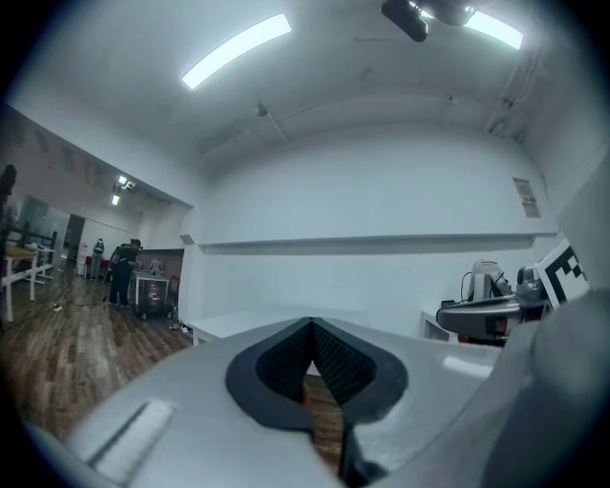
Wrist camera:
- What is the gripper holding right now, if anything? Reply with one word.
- Nothing
- Tell which is farther away: the table at 238,323 or the point at 366,214.
- The point at 366,214
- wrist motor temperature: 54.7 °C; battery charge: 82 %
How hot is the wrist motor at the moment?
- It's at 54.7 °C
- Would you say the point at 368,252 lies more than 2.3 feet from where the camera is?
- Yes
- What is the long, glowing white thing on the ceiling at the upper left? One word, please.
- Light
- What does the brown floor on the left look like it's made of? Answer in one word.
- Wood
- Where along the depth axis is the point at 243,161, counting from the camera? Round it. Write numbers in words.
- Seven feet
